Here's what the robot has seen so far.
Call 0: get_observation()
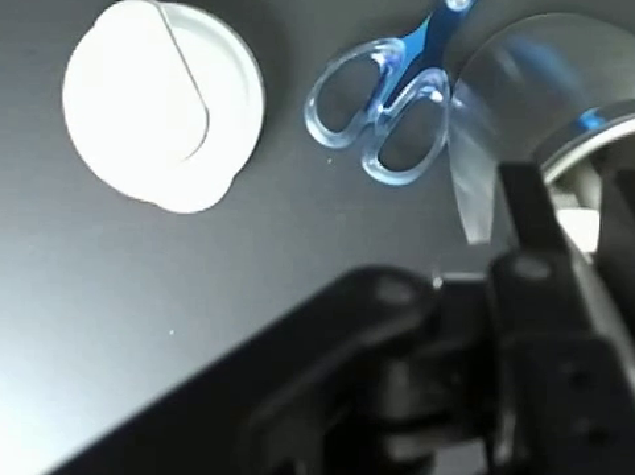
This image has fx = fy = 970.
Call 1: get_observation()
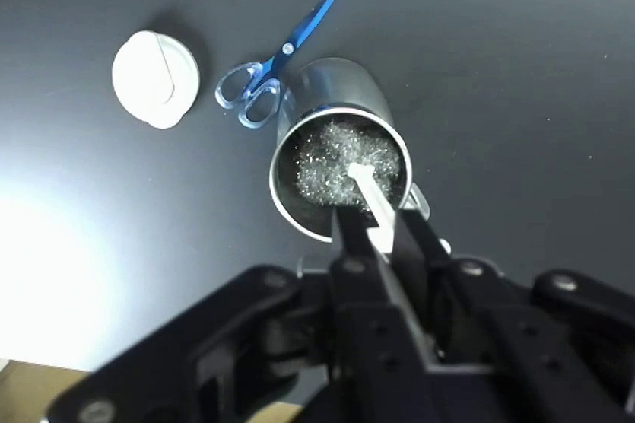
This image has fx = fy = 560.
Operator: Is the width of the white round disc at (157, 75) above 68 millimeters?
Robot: yes
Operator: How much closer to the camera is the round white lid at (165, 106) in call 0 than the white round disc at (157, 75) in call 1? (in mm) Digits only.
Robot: 132
